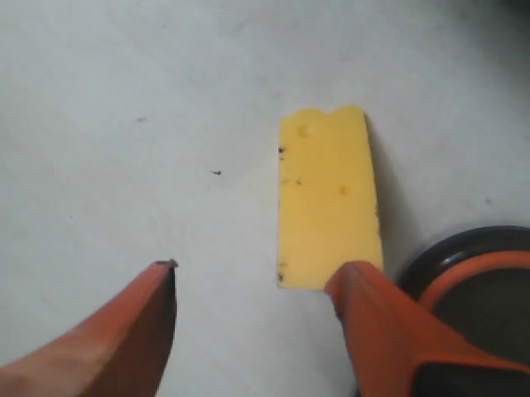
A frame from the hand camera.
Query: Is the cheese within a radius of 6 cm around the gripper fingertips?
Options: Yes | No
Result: Yes
